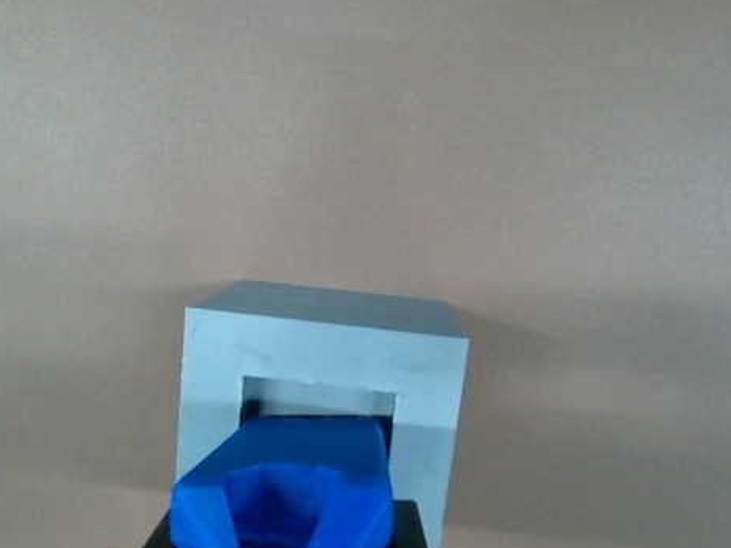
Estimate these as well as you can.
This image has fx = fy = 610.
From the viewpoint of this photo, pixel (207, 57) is 25.9 centimeters away.
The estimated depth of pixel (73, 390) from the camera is 27.3 centimeters.
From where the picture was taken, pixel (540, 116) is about 26.0 centimeters away.
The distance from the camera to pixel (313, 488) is 13.6 centimeters.
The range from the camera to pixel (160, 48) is 25.9 centimeters.
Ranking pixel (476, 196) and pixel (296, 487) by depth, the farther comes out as pixel (476, 196).
